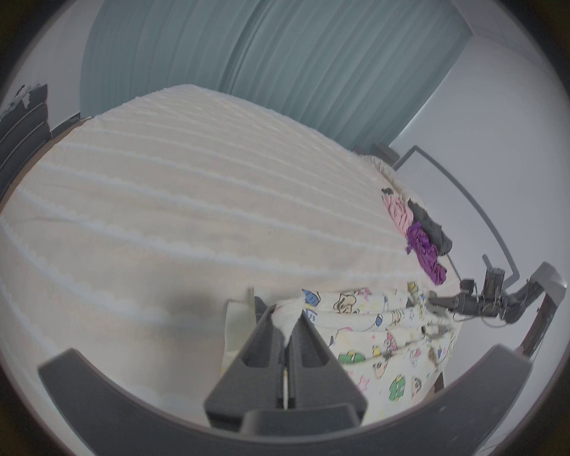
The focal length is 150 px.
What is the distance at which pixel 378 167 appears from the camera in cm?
116.4

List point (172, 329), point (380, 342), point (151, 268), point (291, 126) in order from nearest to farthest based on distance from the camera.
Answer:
1. point (172, 329)
2. point (151, 268)
3. point (380, 342)
4. point (291, 126)

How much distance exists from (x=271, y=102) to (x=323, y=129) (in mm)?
525

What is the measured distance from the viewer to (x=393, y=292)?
0.238 metres

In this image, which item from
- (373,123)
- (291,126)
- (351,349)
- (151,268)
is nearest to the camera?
(151,268)

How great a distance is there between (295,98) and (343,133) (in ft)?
1.878

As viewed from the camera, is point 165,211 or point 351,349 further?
point 165,211

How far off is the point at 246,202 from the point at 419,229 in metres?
0.685

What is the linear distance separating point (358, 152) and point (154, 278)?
1.887 metres

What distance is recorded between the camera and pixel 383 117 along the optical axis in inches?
48.93

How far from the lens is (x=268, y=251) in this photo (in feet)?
0.692

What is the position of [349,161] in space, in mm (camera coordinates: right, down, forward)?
(386, -389, 831)

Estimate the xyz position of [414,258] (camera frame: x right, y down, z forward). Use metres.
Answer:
(0.477, 0.113, 0.454)

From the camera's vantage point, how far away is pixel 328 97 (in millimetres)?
1036

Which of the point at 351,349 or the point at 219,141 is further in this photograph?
the point at 219,141

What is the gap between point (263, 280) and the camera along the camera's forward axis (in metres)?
0.180

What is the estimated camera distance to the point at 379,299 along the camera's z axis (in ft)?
0.680

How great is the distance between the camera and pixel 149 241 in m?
0.142

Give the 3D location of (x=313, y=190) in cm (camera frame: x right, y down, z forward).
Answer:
(7.4, -9.5, 38.6)

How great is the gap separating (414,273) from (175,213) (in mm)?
608

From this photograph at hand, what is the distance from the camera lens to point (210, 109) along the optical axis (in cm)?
47.6

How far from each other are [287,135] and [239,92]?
31.84 inches

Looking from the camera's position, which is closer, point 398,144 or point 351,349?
point 351,349
